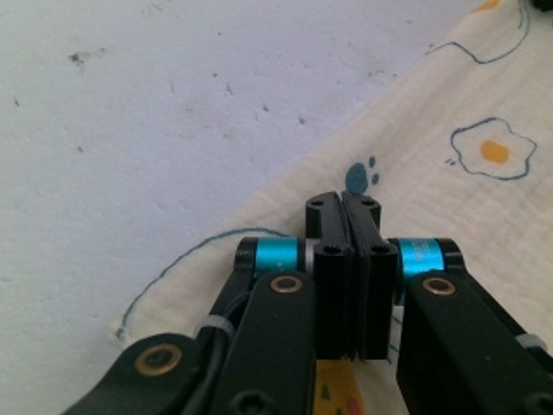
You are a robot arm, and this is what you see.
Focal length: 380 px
Measure how much further back the cloth at 541,173 is relative to the point at 266,248. -> 0.035 m
Find the distance between the point at 432,370 and the camera. -> 0.058 m
What is the distance between the cloth at 541,173 and the point at 2,21, measured point to point? -> 0.209 m
Say which is nearer to the lens: the point at 479,230 or the point at 2,21. -> the point at 479,230
Tell me if the point at 514,82 is nearer to the camera than 0.3 m. Return a boolean. -> true
Camera distance of the point at 467,287? -> 0.066 m
Does the point at 83,332 sit beyond the 0.044 m mark from the camera? Return a boolean. -> true
